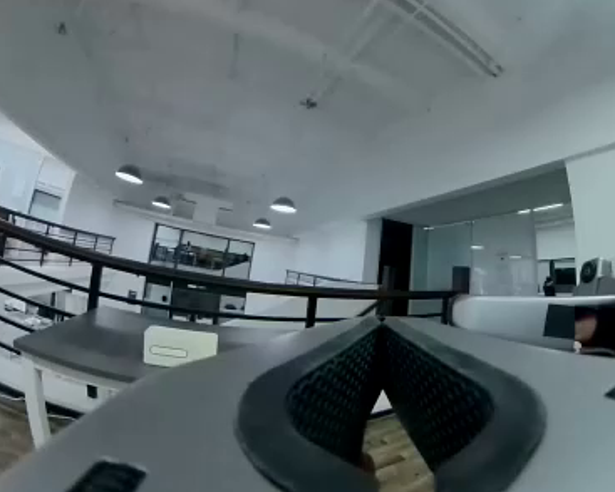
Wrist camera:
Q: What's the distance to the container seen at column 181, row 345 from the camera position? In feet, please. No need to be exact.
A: 3 ft.
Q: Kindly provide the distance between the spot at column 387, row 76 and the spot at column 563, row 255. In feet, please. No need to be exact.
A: 20 ft.
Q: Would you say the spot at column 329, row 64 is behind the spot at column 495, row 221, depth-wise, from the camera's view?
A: No.
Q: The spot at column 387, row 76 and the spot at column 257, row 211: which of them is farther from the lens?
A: The spot at column 257, row 211.
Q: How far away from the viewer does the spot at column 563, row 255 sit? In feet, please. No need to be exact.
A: 14 ft.
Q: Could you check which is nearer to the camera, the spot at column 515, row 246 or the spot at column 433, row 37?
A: The spot at column 433, row 37.
